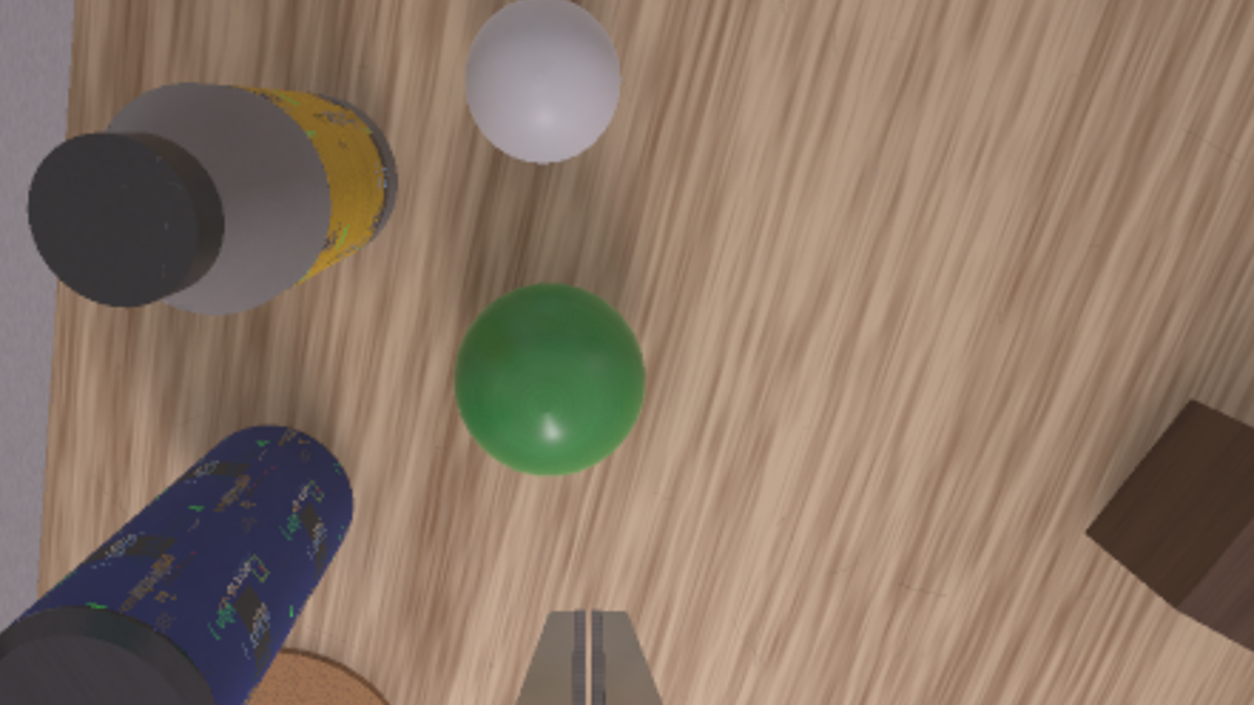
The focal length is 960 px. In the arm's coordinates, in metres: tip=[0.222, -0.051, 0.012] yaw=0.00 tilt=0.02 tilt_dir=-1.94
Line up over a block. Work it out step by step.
Block: at (1204, 524)
Where the gripper would land: (589, 435)
Offset right in the picture ≈ 0.177 m
Offset up in the picture ≈ -0.031 m
Picture right, in the arm's axes = (cos(yaw), sin(yaw)) = (cos(0.00), sin(0.00)) = (1.000, 0.000)
Picture up, in the arm's axes = (-sin(yaw), cos(yaw)) = (0.000, 1.000)
Move = offset right · picture right + offset up · picture up = 0.177 · (1.000, 0.000) + (-0.031) · (0.000, 1.000) = (0.177, -0.031) m
Goal = tip + move = (0.222, -0.051) + (0.177, -0.031) = (0.399, -0.082) m
Distance to move = √(0.177² + (-0.031)²) = 0.180 m
Lined up to begin with (within 0.02 m)? 0.180 ≥ 0.02, so no
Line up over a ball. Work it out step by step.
Ball: at (550, 379)
Where the gripper would land: (589, 435)
Offset right in the picture ≈ -0.011 m
Offset up in the picture ≈ 0.017 m
Picture right, in the arm's axes = (cos(yaw), sin(yaw)) = (cos(0.00), sin(0.00)) = (1.000, 0.000)
Picture up, in the arm's axes = (-sin(yaw), cos(yaw)) = (0.000, 1.000)
Move = offset right · picture right + offset up · picture up = -0.011 · (1.000, 0.000) + 0.017 · (0.000, 1.000) = (-0.011, 0.017) m
Goal = tip + move = (0.222, -0.051) + (-0.011, 0.017) = (0.211, -0.034) m
Distance to move = √((-0.011)² + 0.017²) = 0.02025 m
Lined up to begin with (within 0.02 m)? 0.02025 ≥ 0.02, so no
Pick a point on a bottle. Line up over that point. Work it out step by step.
Bottle: at (211, 197)
Where the gripper would land: (589, 435)
Offset right in the picture ≈ -0.068 m
Offset up in the picture ≈ 0.070 m
Picture right, in the arm's axes = (cos(yaw), sin(yaw)) = (cos(0.00), sin(0.00)) = (1.000, 0.000)
Picture up, in the arm's axes = (-sin(yaw), cos(yaw)) = (0.000, 1.000)
Move = offset right · picture right + offset up · picture up = -0.068 · (1.000, 0.000) + 0.070 · (0.000, 1.000) = (-0.068, 0.070) m
Goal = tip + move = (0.222, -0.051) + (-0.068, 0.070) = (0.154, 0.019) m
Distance to move = √((-0.068)² + 0.070²) = 0.098 m
Lined up to begin with (within 0.02 m)? 0.098 ≥ 0.02, so no
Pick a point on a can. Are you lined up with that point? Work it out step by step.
Can: at (163, 629)
Where the gripper would land: (589, 435)
Offset right in the picture ≈ -0.090 m
Offset up in the picture ≈ -0.017 m
Picture right, in the arm's axes = (cos(yaw), sin(yaw)) = (cos(0.00), sin(0.00)) = (1.000, 0.000)
Picture up, in the arm's axes = (-sin(yaw), cos(yaw)) = (0.000, 1.000)
Move = offset right · picture right + offset up · picture up = -0.090 · (1.000, 0.000) + (-0.017) · (0.000, 1.000) = (-0.090, -0.017) m
Goal = tip + move = (0.222, -0.051) + (-0.090, -0.017) = (0.132, -0.068) m
Distance to move = √((-0.090)² + (-0.017)²) = 0.092 m
Lined up (within 0.02 m)? 0.092 ≥ 0.02, so no
